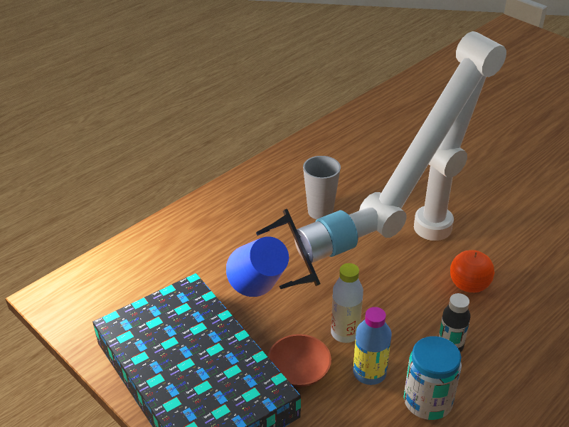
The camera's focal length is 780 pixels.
- Estimate how far the spot at pixel (463, 32) lies from the spot at pixel (355, 173) in the physical scene. In metres, please. Leave out the unit.
= 2.19
- Can you tell how far the bottle located at (372, 347) is from the camera? In metres, please. Leave out the unit.
= 1.16
- the spot at pixel (6, 412) or the spot at pixel (371, 196) nearer to camera
= spot at pixel (371, 196)
- Which is farther away in this picture, the spot at pixel (131, 292) or the cup located at (257, 266)?
= spot at pixel (131, 292)
- Report the point-to-point distance between the bottle located at (372, 347) and the cup located at (257, 266). In metres, please. Leave out the unit.
= 0.21
- Tell me the distance between the camera and the spot at pixel (194, 325). In metres, please. Leave out the unit.
= 1.24
- Could you estimate how far the spot at pixel (121, 312) is from the camera? In metres, please. Leave out the unit.
= 1.26
